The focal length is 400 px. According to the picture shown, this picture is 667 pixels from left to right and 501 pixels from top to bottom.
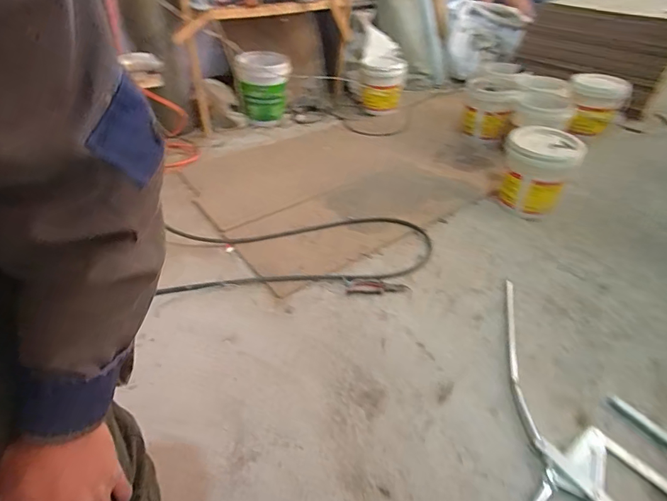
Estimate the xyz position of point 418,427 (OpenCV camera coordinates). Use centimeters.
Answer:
(21.3, 44.5, 102.0)

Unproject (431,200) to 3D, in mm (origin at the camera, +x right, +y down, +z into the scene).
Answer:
(455, -231, 1869)

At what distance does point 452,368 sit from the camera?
113.4cm

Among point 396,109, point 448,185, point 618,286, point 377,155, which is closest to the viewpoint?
point 618,286

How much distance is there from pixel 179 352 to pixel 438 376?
29.74 inches

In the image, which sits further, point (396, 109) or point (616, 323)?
point (396, 109)

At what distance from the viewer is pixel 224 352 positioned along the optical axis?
1206 millimetres

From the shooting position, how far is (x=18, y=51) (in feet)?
0.574

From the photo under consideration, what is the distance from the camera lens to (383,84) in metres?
2.652

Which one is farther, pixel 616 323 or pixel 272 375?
pixel 616 323

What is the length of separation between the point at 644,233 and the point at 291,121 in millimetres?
1998

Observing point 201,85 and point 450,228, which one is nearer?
point 450,228

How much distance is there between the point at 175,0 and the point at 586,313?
239.2 cm

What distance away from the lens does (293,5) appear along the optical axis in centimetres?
238.5

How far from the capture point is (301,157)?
87.82 inches

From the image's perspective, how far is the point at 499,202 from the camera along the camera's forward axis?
1.814 metres

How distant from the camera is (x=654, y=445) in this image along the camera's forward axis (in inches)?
37.65

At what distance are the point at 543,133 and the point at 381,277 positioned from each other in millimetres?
1013

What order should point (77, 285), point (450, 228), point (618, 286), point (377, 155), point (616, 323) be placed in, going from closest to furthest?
point (77, 285)
point (616, 323)
point (618, 286)
point (450, 228)
point (377, 155)

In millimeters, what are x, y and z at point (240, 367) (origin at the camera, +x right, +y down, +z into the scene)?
(-266, 336, 1159)

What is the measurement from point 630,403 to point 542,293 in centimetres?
41.7

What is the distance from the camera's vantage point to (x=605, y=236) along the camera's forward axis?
1.649 metres

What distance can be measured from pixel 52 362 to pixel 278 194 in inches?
63.33
